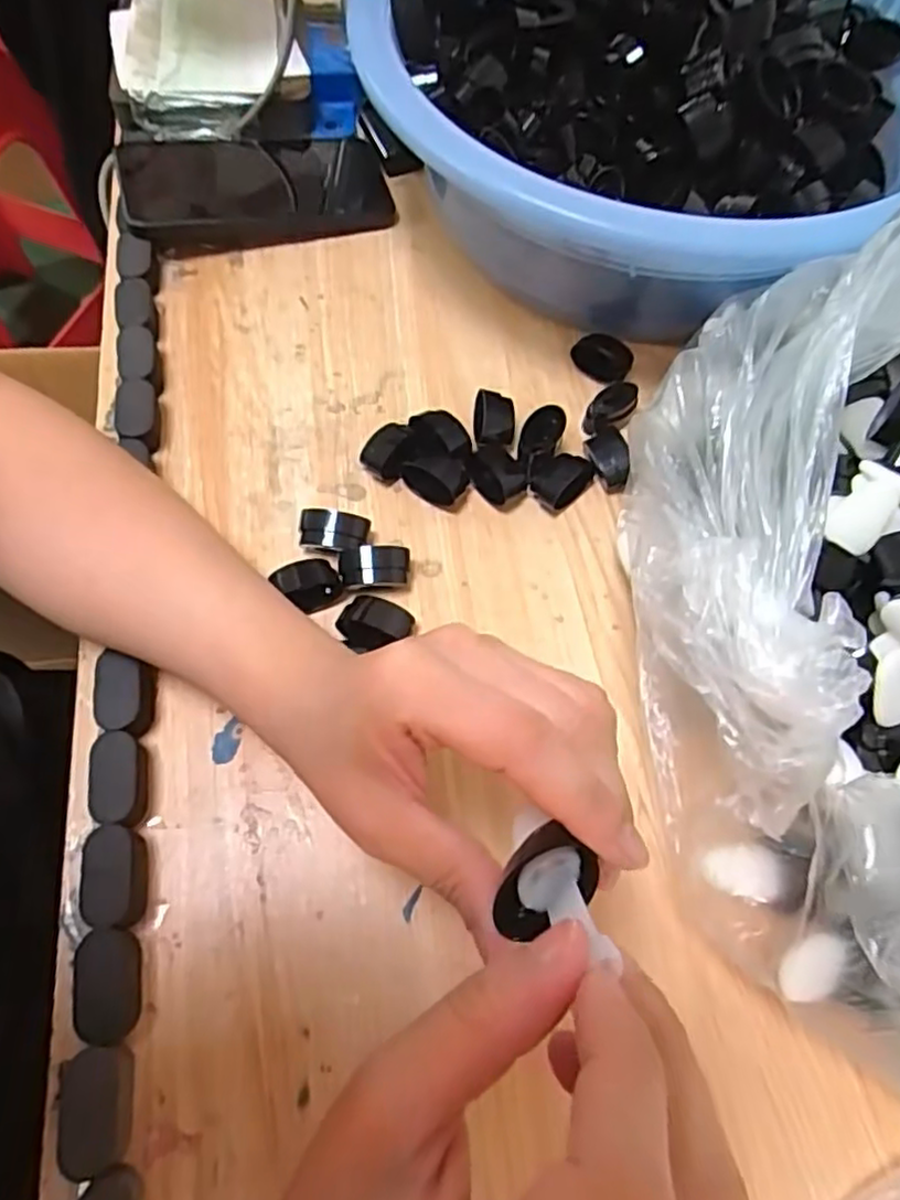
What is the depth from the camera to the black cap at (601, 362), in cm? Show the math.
Edge pixels: (570, 358), (634, 358)
Physical size across the line of sight ≈ 3.6 cm
Size in the image = 634 - 570 = 64 px
Focal length ≈ 720 px
Distance = focal length · physical size / size in the image = 720 · 3.6 / 64 = 40.5 cm
